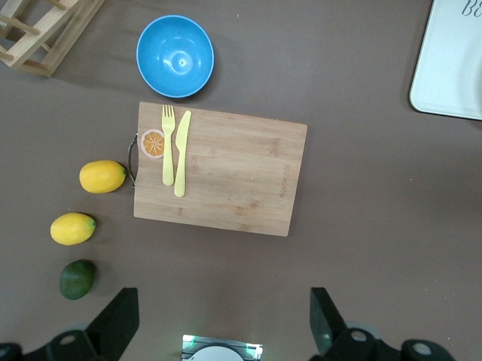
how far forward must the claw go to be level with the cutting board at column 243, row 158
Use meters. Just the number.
0.432
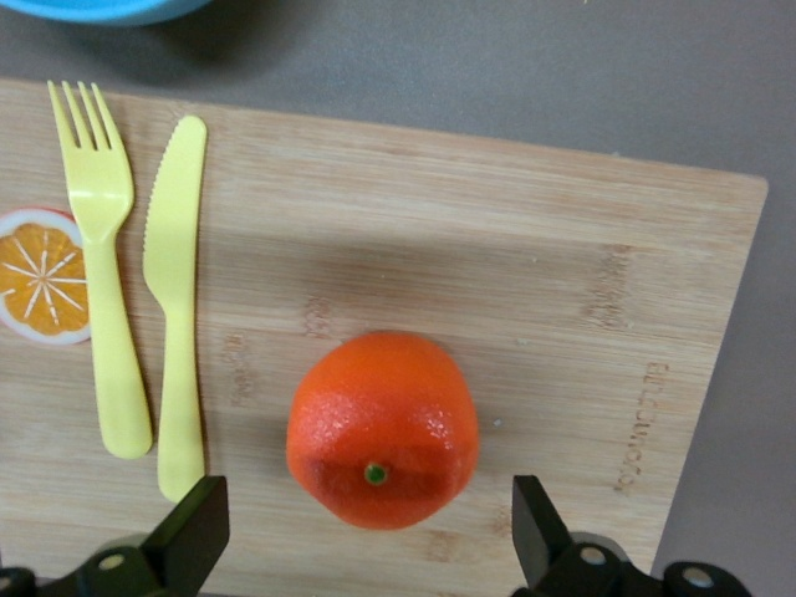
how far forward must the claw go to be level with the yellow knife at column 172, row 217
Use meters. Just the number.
0.039
